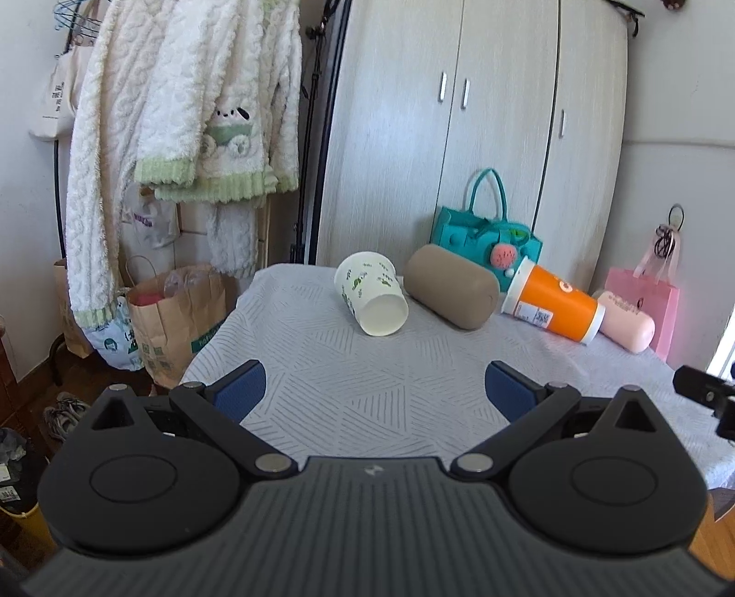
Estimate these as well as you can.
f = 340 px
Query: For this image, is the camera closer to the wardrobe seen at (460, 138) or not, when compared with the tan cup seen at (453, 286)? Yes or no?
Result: No.
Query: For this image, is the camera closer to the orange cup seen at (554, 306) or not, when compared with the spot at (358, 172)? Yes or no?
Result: Yes.
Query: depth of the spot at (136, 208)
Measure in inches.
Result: 37 in.
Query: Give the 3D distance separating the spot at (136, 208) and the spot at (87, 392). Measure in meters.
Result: 0.67 m.
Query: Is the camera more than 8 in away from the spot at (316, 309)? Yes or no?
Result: Yes.
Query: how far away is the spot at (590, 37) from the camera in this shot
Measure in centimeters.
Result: 79 cm.
